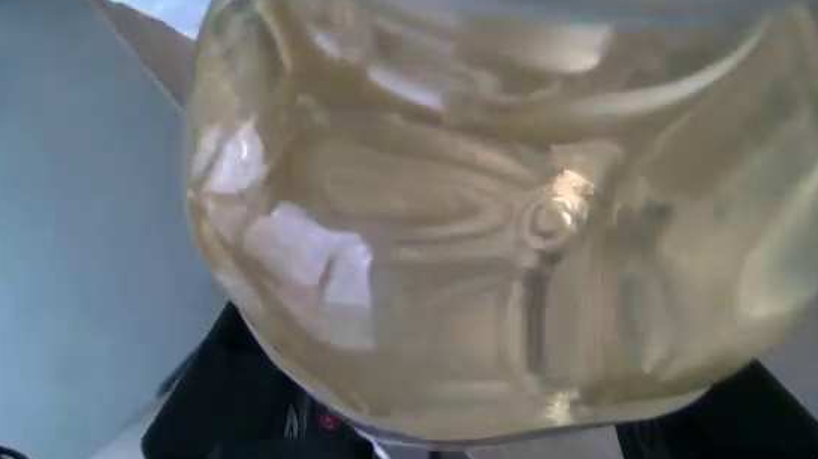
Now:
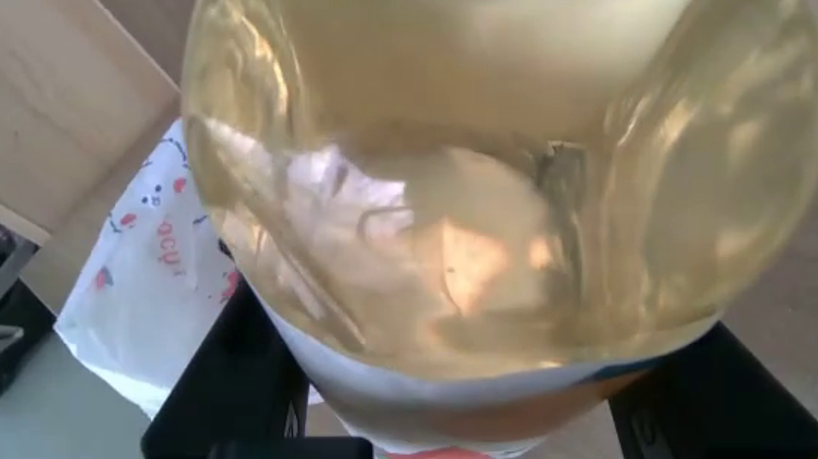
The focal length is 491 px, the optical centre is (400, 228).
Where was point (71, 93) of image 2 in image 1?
out of view
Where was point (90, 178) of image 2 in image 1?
out of view
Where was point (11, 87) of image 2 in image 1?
out of view
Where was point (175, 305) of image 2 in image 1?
out of view
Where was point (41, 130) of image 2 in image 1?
out of view
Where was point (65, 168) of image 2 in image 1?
out of view
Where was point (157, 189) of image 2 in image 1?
out of view
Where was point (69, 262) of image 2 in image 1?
out of view
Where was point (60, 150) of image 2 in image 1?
out of view
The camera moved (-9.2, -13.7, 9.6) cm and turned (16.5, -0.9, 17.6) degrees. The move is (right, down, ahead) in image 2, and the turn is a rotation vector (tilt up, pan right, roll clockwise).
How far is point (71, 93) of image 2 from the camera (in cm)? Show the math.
Same point in image 1: out of view, so can't triangulate
Depth by eye ~ 62.3 cm
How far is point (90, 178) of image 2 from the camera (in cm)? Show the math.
Same point in image 1: out of view, so can't triangulate
Depth by eye ~ 67.7 cm
